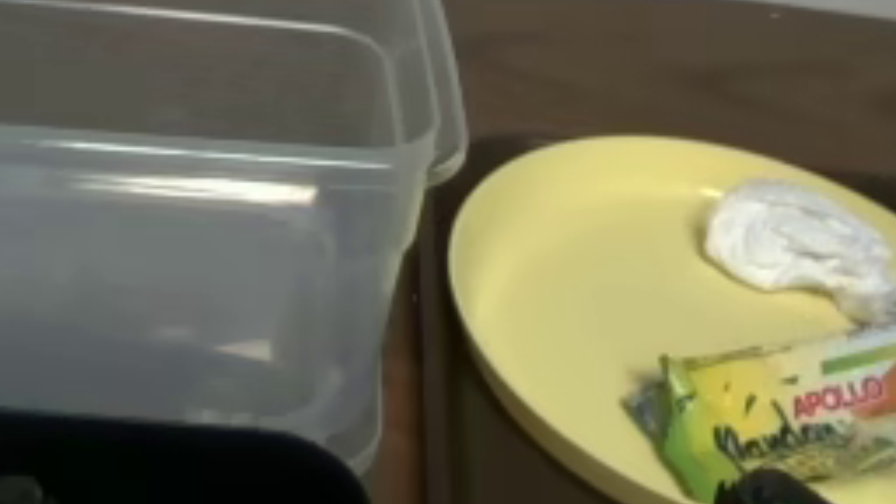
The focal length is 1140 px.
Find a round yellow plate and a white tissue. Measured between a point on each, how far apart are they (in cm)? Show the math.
Round yellow plate: at (586, 281), depth ≈ 38.1 cm
White tissue: at (785, 239), depth ≈ 39.0 cm
Difference across the image ≈ 7.1 cm
Depth difference = 39.0 - 38.1 = 0.9 cm
Total distance = sqrt(difference across the image^2 + depth difference^2) = sqrt(7.1^2 + 0.9^2) = 7.2 cm
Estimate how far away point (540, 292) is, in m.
0.372
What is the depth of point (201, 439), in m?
0.255
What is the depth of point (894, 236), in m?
0.396
